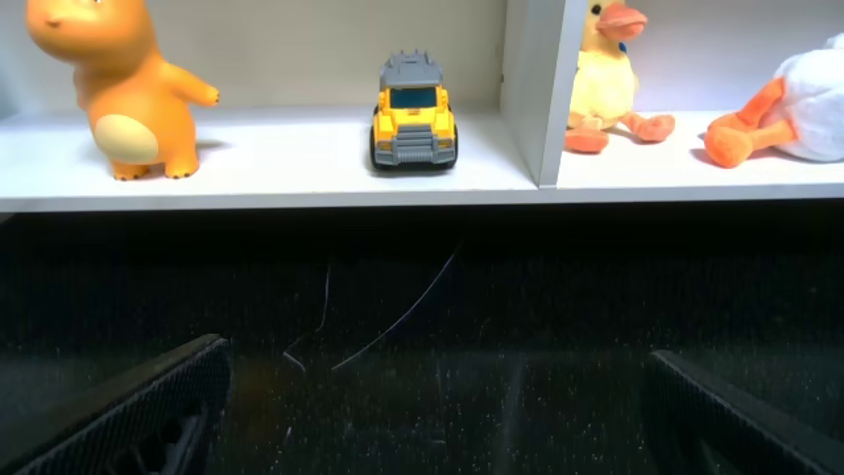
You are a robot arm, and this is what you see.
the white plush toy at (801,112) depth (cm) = 29.4
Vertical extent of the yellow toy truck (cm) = 7.0
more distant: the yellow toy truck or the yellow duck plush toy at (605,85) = yellow duck plush toy
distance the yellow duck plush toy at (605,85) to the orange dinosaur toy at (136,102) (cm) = 34.4
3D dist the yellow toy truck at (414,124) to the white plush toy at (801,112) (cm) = 26.9
